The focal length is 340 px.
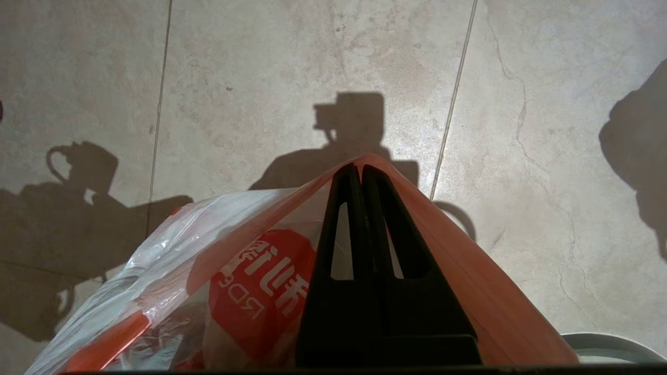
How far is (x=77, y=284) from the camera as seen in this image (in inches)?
16.51

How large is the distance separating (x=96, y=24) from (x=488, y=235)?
479mm

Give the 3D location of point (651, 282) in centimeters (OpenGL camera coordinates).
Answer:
(31.1, -9.1, -32.7)

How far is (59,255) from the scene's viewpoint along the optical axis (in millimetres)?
417

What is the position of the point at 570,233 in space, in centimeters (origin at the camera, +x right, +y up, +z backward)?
(23.4, -4.3, -33.0)

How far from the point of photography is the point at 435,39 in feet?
1.058

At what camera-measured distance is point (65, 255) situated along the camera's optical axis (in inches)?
16.37

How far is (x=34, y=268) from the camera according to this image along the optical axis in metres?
0.425

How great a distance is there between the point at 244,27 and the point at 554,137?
0.327 meters

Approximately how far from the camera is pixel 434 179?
341mm

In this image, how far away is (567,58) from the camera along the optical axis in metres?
0.307

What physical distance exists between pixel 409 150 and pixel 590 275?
22.0 centimetres

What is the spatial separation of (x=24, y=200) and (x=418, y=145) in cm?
47.4

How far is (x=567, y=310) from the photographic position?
34.5cm

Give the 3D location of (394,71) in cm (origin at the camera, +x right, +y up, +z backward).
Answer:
(6.0, 11.7, -33.2)

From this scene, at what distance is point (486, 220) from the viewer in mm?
340

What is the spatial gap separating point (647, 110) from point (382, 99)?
0.787 ft

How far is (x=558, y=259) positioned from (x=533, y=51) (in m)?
0.204
